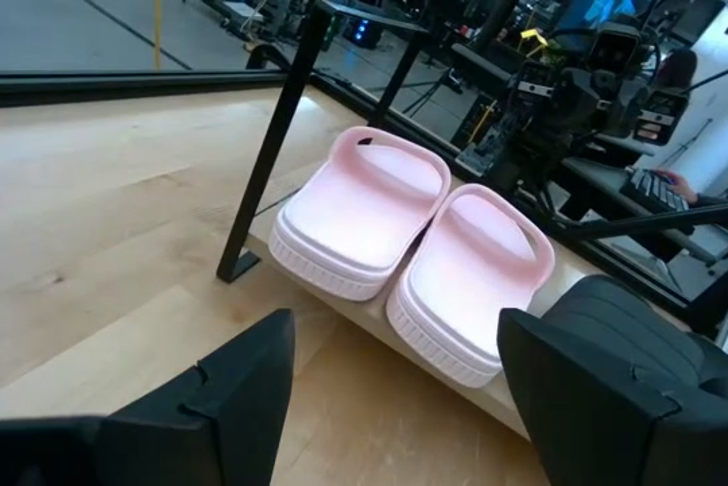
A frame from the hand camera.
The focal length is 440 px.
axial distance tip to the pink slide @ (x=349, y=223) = 6 inches
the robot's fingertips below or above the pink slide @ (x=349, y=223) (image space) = Below
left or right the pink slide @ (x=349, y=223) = Left
